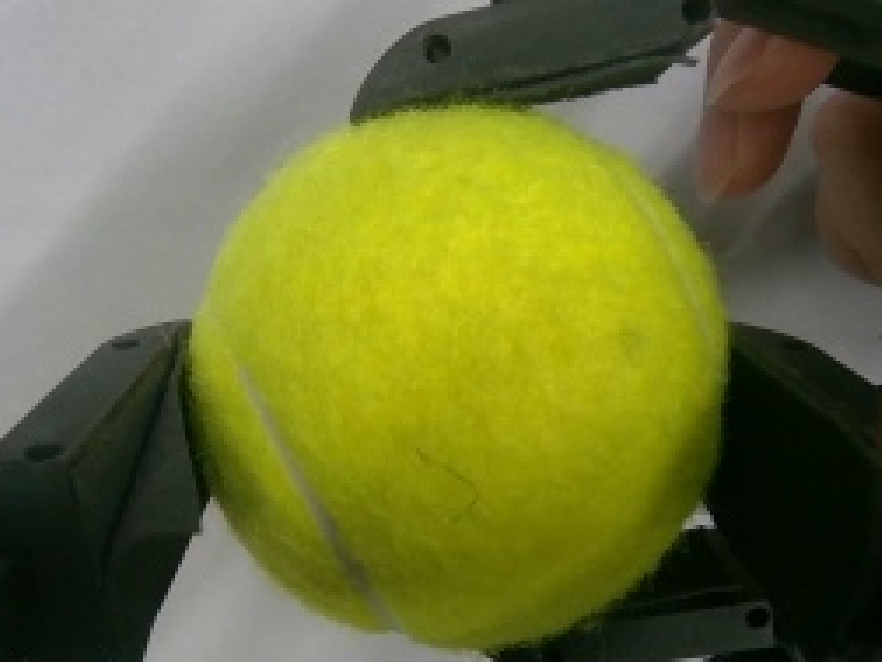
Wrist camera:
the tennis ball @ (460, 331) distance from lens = 7.7 centimeters
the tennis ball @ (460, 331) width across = 6.4 centimeters
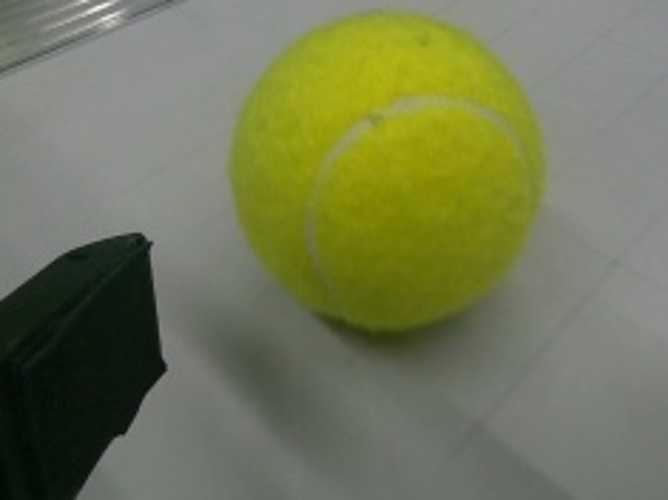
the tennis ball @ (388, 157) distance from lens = 10.4 centimeters
